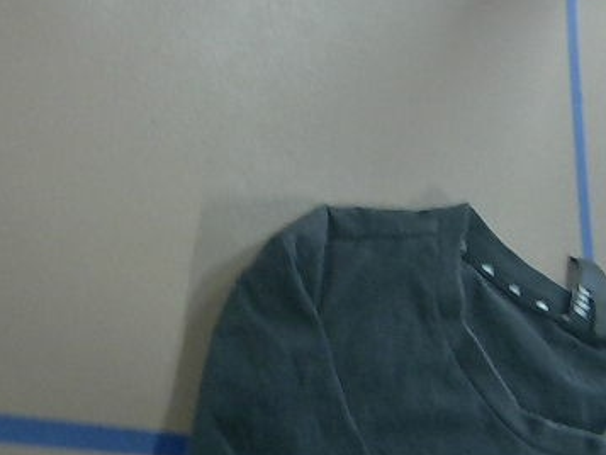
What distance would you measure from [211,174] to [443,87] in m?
0.16

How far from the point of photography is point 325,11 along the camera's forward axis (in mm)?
418

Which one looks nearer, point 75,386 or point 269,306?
point 75,386

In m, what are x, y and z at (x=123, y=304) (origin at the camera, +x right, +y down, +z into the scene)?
(-0.073, 0.031, 0.323)

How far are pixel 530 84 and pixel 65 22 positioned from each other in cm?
28.8

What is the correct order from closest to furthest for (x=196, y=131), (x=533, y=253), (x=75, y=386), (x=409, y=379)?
(x=75, y=386), (x=196, y=131), (x=409, y=379), (x=533, y=253)

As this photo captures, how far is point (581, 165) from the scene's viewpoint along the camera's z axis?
1.628ft

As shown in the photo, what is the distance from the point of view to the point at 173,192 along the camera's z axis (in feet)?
1.14

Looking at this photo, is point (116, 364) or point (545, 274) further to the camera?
point (545, 274)

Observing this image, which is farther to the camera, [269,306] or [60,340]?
[269,306]

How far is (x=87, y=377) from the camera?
30.9 centimetres

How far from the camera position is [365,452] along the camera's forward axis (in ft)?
1.18

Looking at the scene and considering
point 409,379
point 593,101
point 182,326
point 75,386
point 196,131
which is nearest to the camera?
point 75,386

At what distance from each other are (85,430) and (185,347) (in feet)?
0.17

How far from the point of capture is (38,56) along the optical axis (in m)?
0.33

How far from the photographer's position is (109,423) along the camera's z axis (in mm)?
309

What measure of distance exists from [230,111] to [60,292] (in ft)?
0.39

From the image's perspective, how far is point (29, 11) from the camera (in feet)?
1.09

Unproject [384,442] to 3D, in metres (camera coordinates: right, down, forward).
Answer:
(0.038, 0.099, 0.368)

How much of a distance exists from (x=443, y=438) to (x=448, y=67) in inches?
8.22

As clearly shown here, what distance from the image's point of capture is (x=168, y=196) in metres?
0.34

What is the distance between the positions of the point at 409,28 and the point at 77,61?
197mm

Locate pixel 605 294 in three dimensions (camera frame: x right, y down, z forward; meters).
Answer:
(0.181, 0.040, 0.473)
